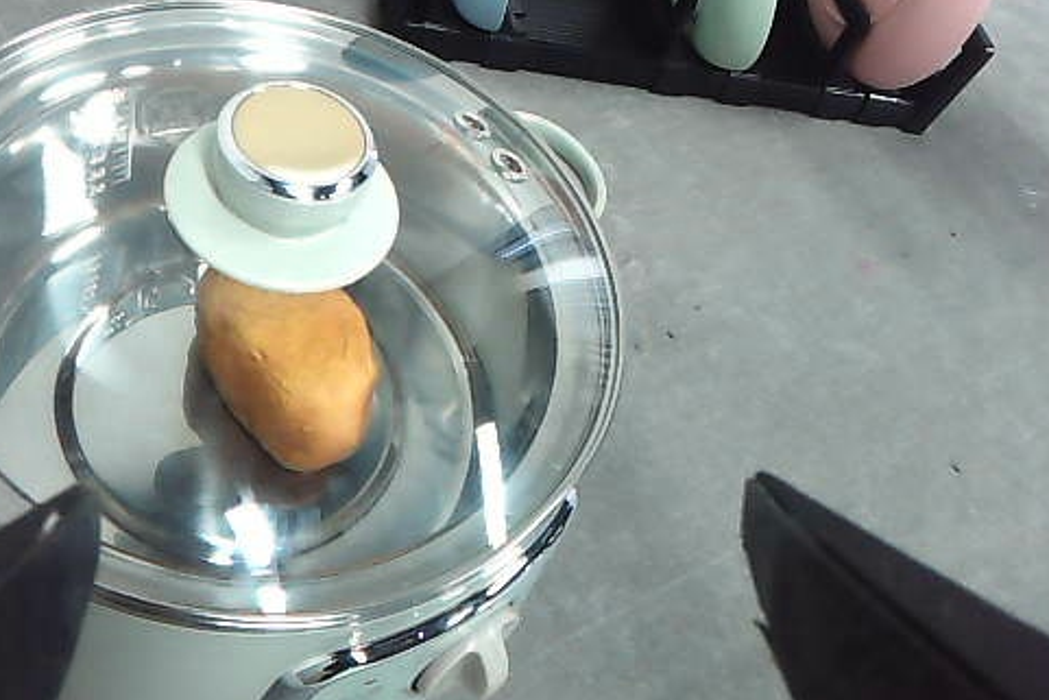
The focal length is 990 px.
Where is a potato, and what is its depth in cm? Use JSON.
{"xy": [288, 365], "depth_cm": 34.6}
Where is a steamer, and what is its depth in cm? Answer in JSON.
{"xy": [147, 618], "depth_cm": 24.9}
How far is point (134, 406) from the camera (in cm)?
39.4
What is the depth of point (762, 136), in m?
0.678
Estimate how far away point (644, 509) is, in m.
0.472
